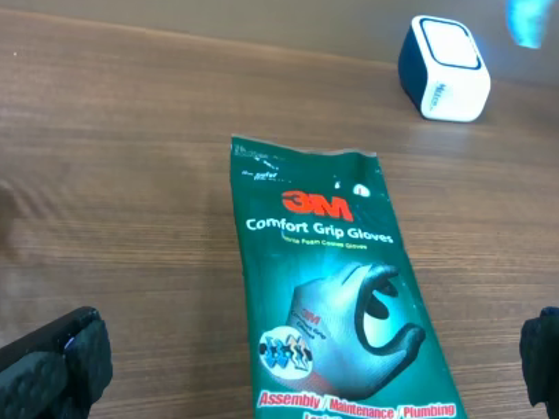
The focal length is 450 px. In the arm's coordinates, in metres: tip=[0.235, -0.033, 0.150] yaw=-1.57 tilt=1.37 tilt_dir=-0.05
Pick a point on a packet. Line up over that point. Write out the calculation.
Packet: pixel (344, 345)
Going straight down, the gripper lands: below the image
Gap right in the image ≈ 0.047 m
Gap up in the image ≈ 0.086 m
Image right, in the arm's axes = (cos(yaw), sin(yaw)) = (cos(-1.57), sin(-1.57)) = (0.001, -1.000)
Image up, in the arm's axes = (-sin(yaw), cos(yaw)) = (1.000, 0.001)
Move = gap right × image right + gap up × image up = 0.047 × (0.001, -1.000) + 0.086 × (1.000, 0.001) = (0.086, -0.047) m
Target = tip + move = (0.235, -0.033) + (0.086, -0.047) = (0.321, -0.080) m
Length of the move = √(0.086² + (-0.047)²) = 0.098 m
Lined up before the move (within 0.02 m)? 0.098 ≥ 0.02, so no
